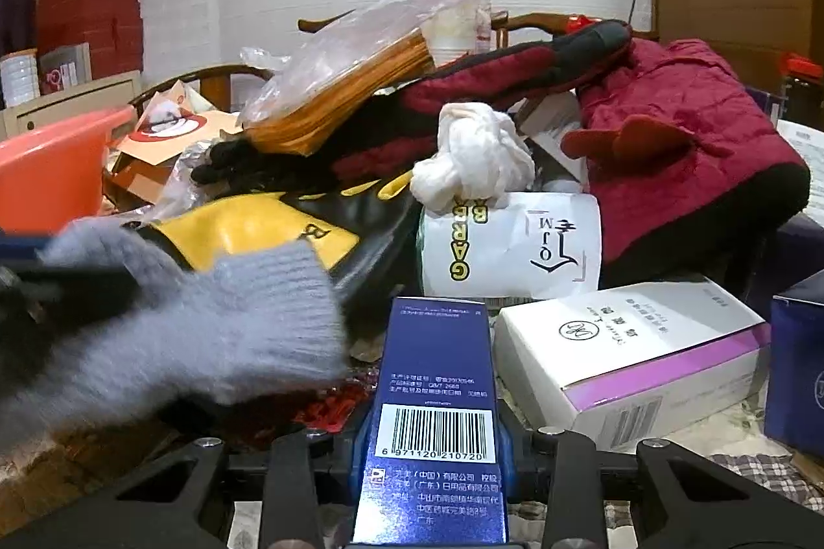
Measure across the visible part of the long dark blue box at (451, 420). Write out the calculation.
Actual size ~ 3.0 cm
Edge pixels: (371, 420), (496, 420)
Size in the image = 496 - 371 = 125 px
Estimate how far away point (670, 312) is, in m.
0.195
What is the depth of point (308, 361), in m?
0.144
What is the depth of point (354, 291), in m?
0.202
